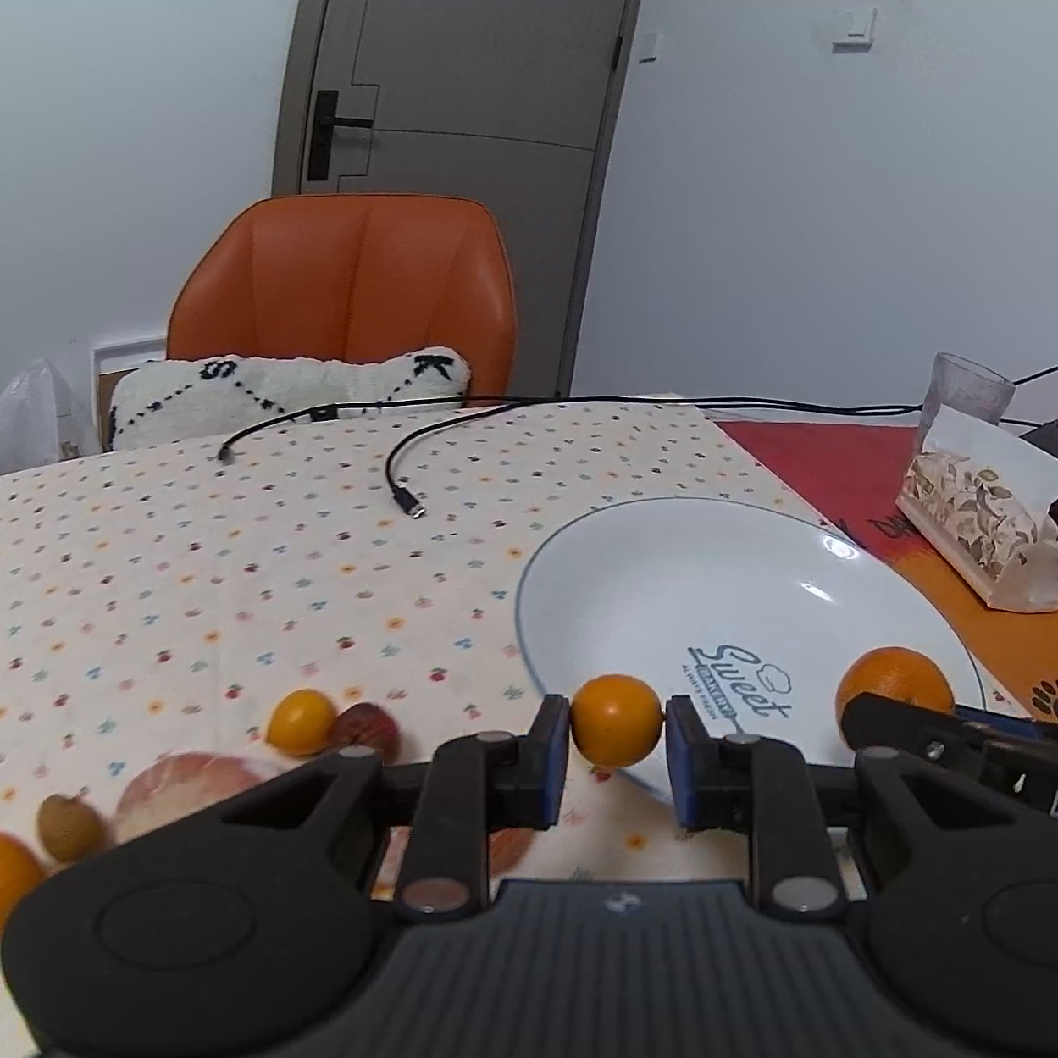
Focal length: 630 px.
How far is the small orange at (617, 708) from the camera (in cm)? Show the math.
Physical span ≈ 2.2 cm
Edges: (617, 674), (617, 767)
Apparent span = 767 - 674 = 93 px
Depth = focal length * physical span / apparent span = 630 * 2.2 / 93 = 14.9 cm
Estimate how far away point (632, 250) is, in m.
1.485
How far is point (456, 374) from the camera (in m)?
0.703
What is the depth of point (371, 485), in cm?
37.3
